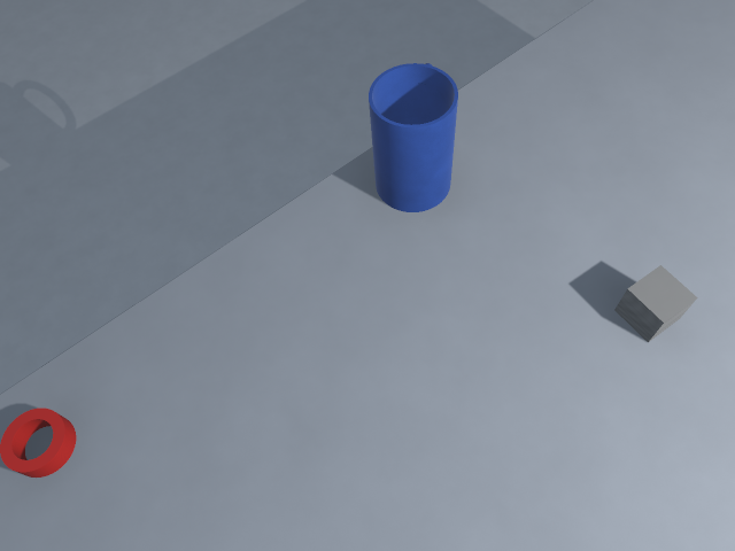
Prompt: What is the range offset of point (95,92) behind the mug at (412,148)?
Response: 144.3 cm

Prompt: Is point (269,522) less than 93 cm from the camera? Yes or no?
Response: Yes

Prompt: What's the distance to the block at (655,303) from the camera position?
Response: 48.4 cm

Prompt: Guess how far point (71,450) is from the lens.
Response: 49.0 cm

